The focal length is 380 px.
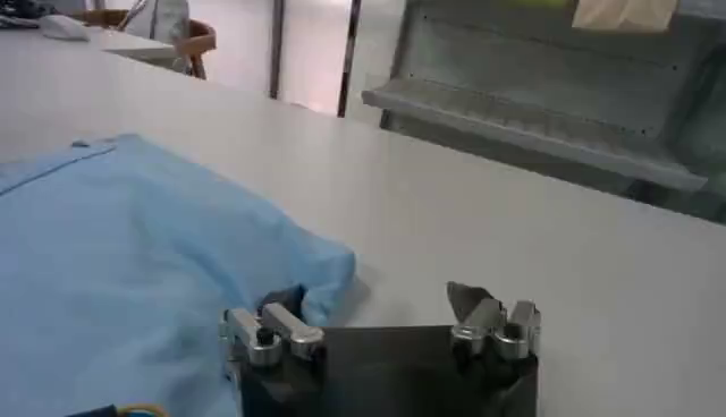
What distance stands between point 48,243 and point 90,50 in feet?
2.294

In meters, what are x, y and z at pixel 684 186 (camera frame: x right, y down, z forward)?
(0.793, -0.073, 0.928)

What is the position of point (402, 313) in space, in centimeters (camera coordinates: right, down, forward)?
(2.2, 6.2, 23.7)

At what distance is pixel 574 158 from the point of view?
980 mm

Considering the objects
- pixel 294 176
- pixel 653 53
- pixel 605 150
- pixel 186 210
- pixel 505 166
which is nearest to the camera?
pixel 186 210

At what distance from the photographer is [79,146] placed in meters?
0.364

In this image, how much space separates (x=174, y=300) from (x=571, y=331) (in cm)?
24.9

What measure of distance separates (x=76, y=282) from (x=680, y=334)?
0.393m

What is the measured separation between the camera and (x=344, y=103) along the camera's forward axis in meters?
1.068

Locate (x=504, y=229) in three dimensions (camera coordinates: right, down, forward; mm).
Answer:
(131, 13, 359)

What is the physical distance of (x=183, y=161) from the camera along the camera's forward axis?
1.211ft

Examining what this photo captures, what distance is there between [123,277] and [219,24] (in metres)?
2.081

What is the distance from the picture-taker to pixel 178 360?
181 millimetres

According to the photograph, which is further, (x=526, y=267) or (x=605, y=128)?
(x=605, y=128)

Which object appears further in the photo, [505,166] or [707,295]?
[505,166]

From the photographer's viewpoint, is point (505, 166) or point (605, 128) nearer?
point (505, 166)

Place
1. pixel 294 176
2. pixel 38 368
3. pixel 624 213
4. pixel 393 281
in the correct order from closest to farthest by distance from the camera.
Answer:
pixel 38 368 < pixel 393 281 < pixel 294 176 < pixel 624 213

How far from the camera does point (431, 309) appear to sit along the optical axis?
0.243 metres

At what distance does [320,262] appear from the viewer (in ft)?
0.846

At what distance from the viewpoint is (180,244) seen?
0.260 metres

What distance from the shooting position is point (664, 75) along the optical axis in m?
1.143

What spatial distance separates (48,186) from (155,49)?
0.724m

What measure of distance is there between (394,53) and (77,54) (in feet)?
3.325
